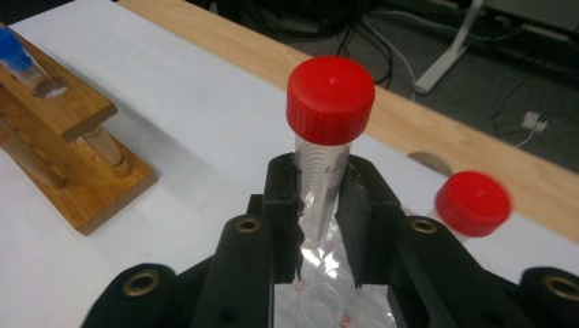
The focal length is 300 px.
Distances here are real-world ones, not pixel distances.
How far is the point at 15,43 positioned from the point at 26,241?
0.465ft

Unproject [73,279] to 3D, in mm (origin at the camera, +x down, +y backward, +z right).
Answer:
(80, -203, -149)

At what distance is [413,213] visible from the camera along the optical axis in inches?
9.27

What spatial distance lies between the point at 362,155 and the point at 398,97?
0.401ft

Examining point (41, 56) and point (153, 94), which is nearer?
point (41, 56)

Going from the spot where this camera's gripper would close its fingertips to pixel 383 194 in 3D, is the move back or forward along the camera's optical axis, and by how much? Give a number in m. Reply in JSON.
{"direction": "back", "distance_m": 0.038}

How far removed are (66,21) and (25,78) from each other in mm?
313

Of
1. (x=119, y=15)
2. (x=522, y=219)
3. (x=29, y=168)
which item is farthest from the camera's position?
(x=119, y=15)

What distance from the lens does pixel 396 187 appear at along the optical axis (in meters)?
0.249

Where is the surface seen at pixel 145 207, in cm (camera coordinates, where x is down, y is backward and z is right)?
(3.5, -23.7, -11.5)

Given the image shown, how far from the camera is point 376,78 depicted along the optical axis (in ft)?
4.409

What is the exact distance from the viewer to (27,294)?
0.648ft

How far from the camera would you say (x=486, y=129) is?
114.7 cm

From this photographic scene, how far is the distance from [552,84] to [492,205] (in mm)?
1694

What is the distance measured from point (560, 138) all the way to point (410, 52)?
2.358ft

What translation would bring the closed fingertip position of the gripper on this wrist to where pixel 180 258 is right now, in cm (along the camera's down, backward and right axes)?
(6.2, -10.0, -8.6)

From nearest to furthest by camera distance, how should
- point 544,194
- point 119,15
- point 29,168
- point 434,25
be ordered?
point 29,168 < point 544,194 < point 119,15 < point 434,25

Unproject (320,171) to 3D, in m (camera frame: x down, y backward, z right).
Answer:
(0.002, -0.079, 0.008)

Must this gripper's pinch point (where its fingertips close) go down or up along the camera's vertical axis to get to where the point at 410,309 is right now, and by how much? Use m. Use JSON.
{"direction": "down", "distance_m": 0.026}

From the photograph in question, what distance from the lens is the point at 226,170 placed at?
0.260 meters

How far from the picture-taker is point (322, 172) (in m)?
0.079

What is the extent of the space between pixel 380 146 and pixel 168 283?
249 mm

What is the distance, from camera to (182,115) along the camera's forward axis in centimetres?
30.2

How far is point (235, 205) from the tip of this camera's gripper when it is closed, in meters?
0.139

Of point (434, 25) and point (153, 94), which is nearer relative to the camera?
point (153, 94)

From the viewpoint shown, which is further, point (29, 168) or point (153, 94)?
point (153, 94)

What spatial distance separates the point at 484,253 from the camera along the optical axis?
0.215 metres
